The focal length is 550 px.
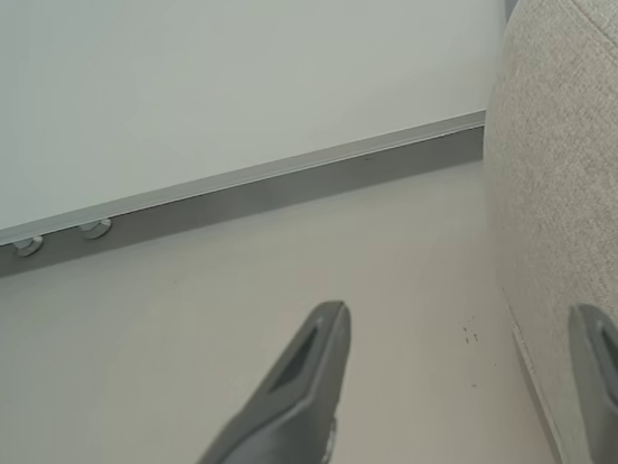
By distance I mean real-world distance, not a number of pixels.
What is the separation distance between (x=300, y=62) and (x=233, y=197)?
237mm

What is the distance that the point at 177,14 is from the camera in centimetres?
55.6

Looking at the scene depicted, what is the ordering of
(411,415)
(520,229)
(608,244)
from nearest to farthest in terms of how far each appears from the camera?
(608,244)
(520,229)
(411,415)

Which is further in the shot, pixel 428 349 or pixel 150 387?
pixel 150 387

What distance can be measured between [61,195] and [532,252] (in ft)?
1.912

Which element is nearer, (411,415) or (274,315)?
(411,415)

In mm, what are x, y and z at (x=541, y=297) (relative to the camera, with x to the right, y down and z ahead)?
(107, 30, 238)

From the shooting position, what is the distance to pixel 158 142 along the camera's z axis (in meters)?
0.645

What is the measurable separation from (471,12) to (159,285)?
457 mm

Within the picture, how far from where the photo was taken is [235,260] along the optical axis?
672 mm

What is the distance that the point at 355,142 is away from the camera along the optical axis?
646 mm

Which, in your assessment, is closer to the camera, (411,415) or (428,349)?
(411,415)

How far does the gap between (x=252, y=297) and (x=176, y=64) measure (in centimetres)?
24.5

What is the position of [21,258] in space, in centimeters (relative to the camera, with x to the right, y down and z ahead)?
(-36.7, 3.7, 80.9)

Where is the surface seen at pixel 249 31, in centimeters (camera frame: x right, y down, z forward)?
(-5.4, -19.1, 56.5)

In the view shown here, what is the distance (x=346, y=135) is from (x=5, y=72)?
0.328 meters

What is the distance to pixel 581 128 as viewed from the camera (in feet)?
0.658

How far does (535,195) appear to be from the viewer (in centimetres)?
23.2

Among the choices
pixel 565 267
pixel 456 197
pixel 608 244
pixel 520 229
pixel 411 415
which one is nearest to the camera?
pixel 608 244

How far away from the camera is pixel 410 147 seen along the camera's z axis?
28.47 inches

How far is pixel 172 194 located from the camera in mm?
688

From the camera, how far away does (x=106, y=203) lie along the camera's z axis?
69.6cm

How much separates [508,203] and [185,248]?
50.8 centimetres
